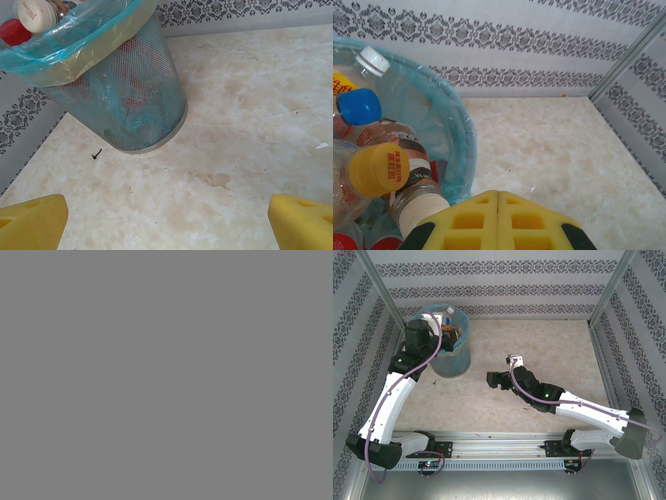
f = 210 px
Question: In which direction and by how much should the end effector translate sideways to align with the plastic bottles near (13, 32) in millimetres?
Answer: left by 170

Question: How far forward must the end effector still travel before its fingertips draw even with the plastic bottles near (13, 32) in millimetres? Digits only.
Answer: 181

